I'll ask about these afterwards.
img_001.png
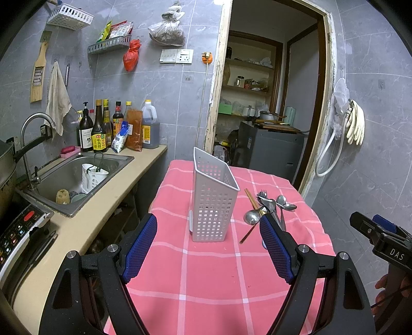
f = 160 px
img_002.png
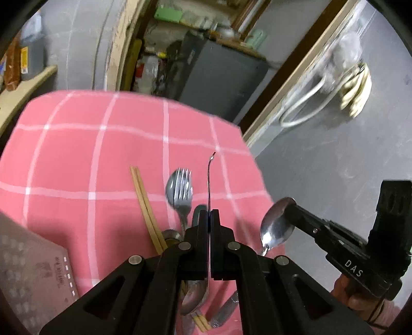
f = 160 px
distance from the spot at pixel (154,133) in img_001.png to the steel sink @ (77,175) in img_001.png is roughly 451 millimeters
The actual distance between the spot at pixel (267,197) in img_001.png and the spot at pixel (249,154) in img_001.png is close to 850 millimeters.
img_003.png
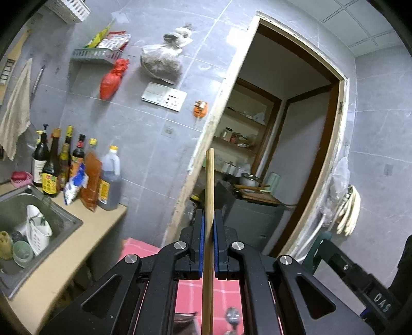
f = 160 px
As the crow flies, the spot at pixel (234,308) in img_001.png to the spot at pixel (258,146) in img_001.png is 1159 millimeters.
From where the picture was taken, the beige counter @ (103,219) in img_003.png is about 472 millimeters away.
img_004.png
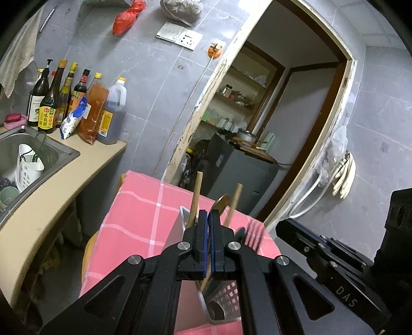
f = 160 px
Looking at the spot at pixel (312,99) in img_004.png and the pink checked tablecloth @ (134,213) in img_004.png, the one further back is the spot at pixel (312,99) in img_004.png.
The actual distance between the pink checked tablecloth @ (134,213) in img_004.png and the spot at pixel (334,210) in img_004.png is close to 927 millimeters.
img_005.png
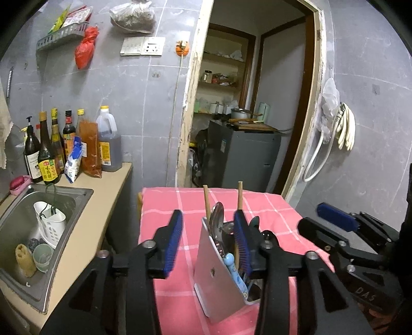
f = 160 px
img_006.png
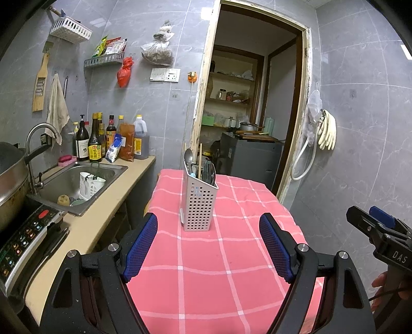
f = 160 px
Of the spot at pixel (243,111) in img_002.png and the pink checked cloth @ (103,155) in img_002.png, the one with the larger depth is the spot at pixel (243,111) in img_002.png.
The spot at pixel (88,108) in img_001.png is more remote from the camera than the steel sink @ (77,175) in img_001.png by 119 millimeters.
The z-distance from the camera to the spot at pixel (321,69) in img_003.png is 656 millimeters.
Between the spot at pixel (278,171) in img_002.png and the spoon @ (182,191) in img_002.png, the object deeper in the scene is the spot at pixel (278,171) in img_002.png.
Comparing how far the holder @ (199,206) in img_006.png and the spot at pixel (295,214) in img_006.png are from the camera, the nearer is the holder @ (199,206) in img_006.png.
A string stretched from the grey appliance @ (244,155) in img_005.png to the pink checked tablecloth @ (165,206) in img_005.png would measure 890 millimeters.
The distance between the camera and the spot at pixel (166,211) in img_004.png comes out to 344 millimeters.
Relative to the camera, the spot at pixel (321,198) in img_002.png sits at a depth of 548 millimeters.
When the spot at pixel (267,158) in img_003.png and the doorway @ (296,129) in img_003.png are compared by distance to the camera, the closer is the doorway @ (296,129) in img_003.png.
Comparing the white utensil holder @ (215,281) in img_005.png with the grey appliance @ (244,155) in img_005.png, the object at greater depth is the grey appliance.
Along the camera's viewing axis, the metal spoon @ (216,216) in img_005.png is 152 millimeters out.
